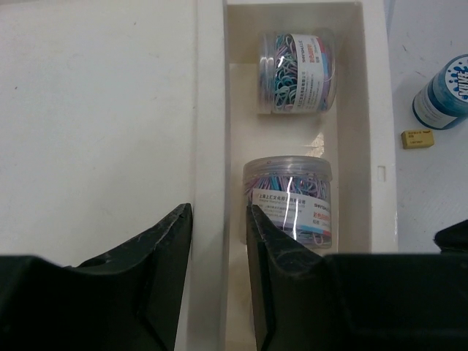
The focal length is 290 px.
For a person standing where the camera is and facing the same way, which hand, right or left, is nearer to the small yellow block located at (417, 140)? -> right
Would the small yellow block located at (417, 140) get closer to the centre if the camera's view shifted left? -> no
